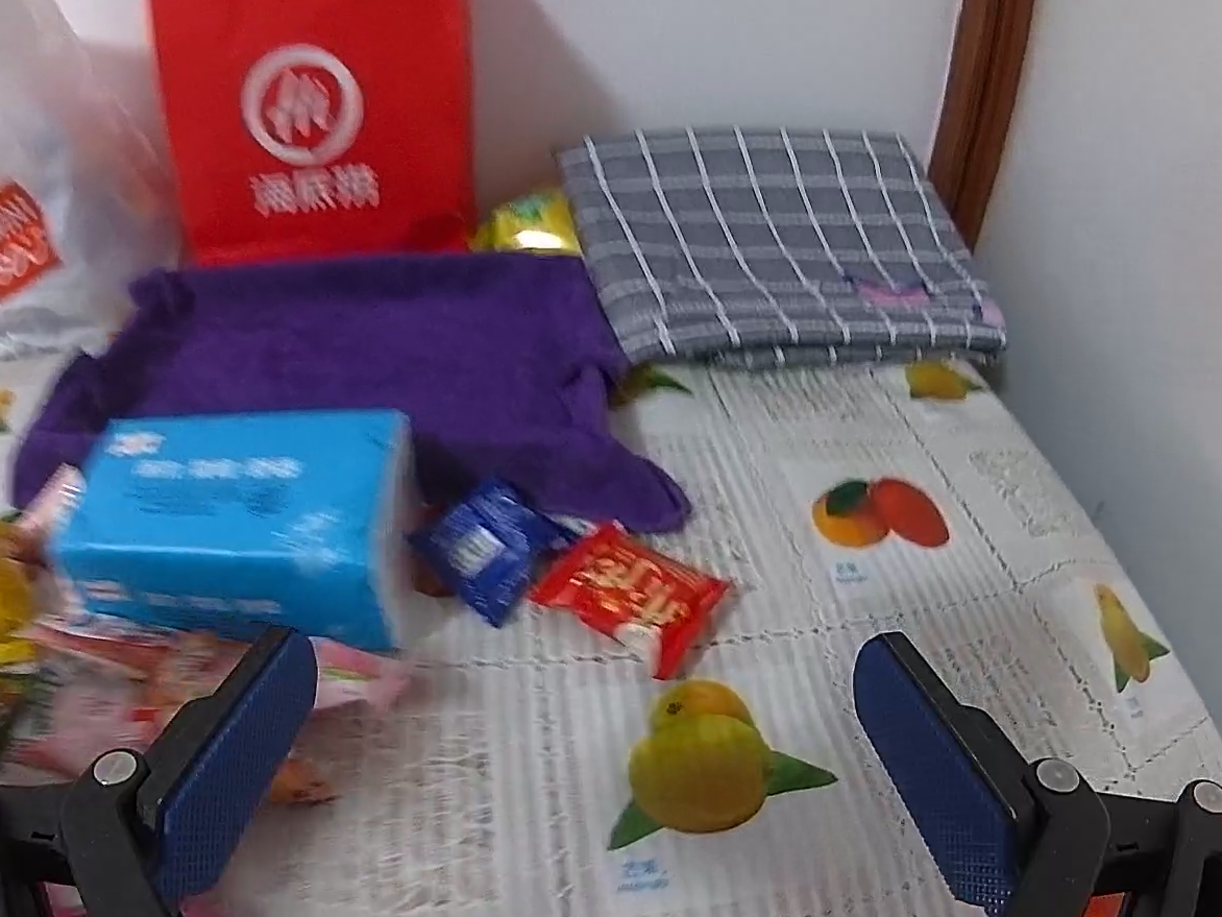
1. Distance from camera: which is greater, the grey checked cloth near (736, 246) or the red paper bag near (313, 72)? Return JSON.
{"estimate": "grey checked cloth"}
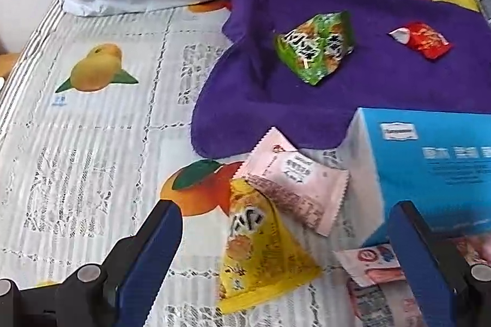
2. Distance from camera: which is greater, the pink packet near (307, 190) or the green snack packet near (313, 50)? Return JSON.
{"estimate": "green snack packet"}
